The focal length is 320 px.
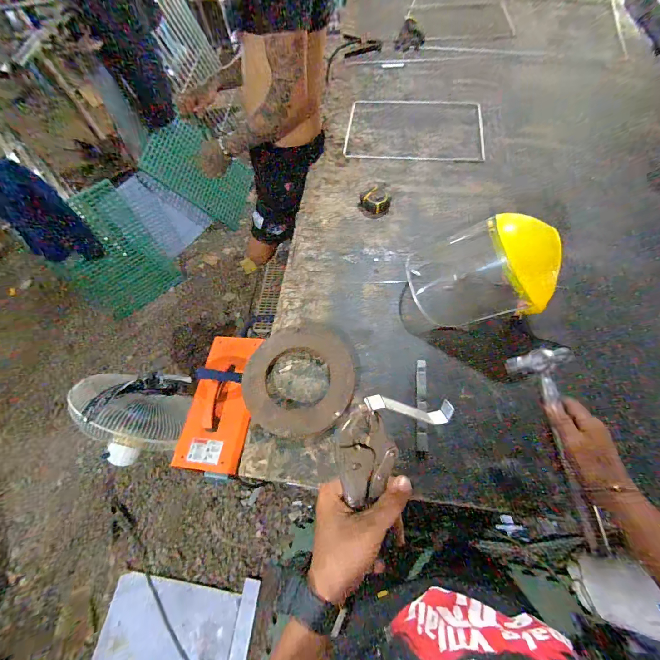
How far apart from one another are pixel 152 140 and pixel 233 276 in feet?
2.485

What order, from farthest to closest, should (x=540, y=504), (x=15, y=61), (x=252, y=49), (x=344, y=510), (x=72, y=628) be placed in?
1. (x=72, y=628)
2. (x=15, y=61)
3. (x=252, y=49)
4. (x=540, y=504)
5. (x=344, y=510)

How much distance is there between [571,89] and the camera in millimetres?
1478

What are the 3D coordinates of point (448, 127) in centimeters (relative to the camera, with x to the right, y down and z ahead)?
(39.1, -66.9, 106.7)

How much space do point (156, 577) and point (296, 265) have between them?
1.327m

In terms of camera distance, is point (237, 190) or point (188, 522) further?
point (237, 190)

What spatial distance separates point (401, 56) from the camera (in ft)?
4.188

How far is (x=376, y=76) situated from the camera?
124.9 centimetres

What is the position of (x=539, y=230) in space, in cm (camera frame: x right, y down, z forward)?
(39.1, -18.6, 60.2)

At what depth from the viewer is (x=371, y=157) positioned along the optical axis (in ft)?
3.411

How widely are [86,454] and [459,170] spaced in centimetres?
189.1

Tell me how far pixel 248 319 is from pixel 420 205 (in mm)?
1140

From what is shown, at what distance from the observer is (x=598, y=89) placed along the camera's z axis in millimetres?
1361

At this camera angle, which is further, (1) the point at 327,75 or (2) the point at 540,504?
(1) the point at 327,75

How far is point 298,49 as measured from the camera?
0.730 m

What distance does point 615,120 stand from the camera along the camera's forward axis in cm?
132.3

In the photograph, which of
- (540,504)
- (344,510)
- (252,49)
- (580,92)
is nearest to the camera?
(344,510)

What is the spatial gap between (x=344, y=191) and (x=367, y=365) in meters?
0.564

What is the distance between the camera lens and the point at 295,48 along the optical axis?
0.729 meters

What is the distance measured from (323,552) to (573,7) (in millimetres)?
2267

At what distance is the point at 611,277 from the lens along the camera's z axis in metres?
0.874

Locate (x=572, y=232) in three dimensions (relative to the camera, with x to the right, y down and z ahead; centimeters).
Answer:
(73.9, -29.9, 98.5)

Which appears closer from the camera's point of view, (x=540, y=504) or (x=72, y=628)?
(x=540, y=504)
